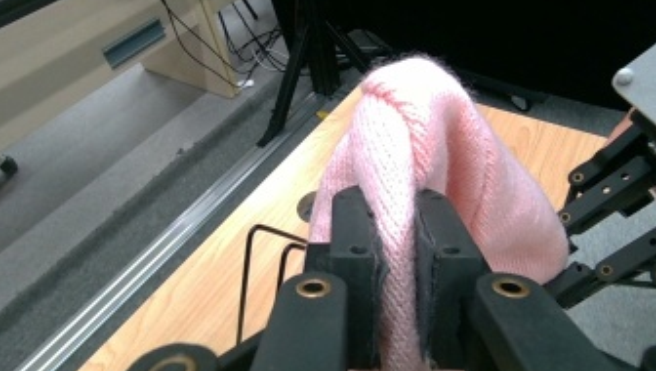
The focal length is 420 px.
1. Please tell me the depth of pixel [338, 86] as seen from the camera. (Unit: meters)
It's roughly 1.642 meters from the lens.
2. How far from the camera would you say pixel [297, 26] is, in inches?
I'd estimate 56.5 inches.
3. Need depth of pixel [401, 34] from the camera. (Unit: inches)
Close to 62.1 inches.
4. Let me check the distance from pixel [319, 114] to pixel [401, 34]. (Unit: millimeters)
Around 428 millimeters, point to point.
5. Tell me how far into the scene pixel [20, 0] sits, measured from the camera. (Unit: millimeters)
Depth: 763 millimeters.
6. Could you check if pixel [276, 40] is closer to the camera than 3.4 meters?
yes
